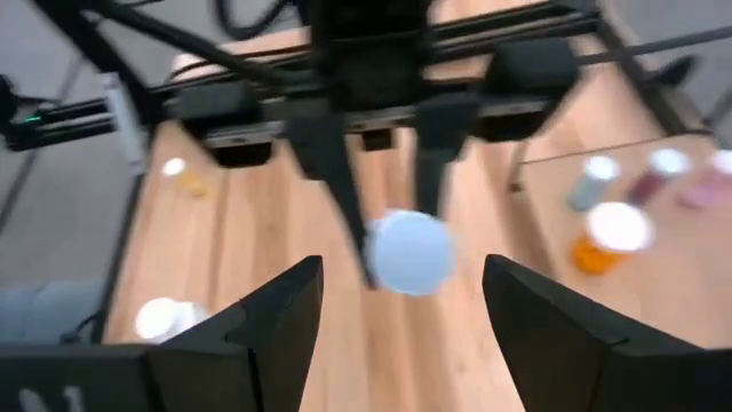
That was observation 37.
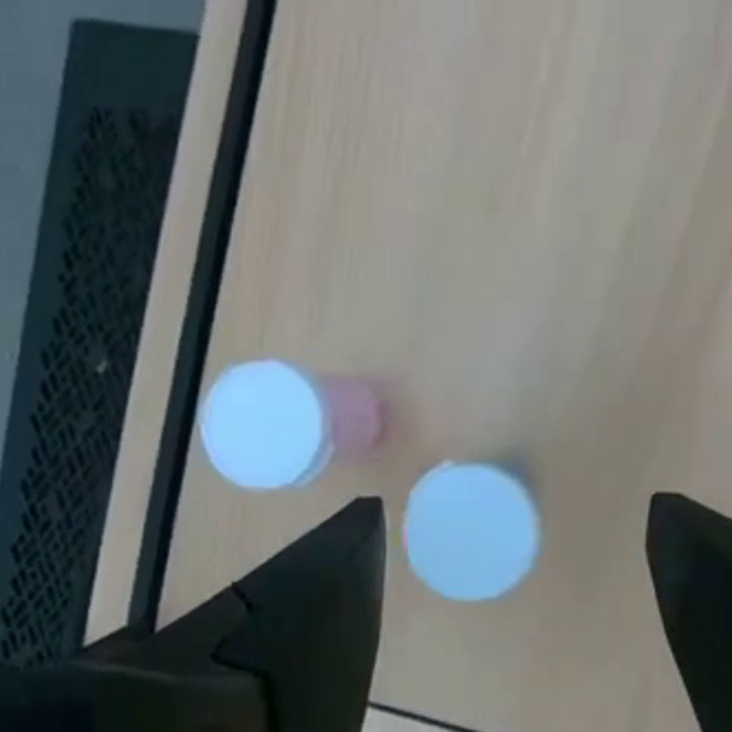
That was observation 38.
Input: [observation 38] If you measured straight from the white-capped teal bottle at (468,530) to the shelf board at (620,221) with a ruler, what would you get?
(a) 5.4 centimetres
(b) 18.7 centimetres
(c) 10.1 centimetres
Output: c
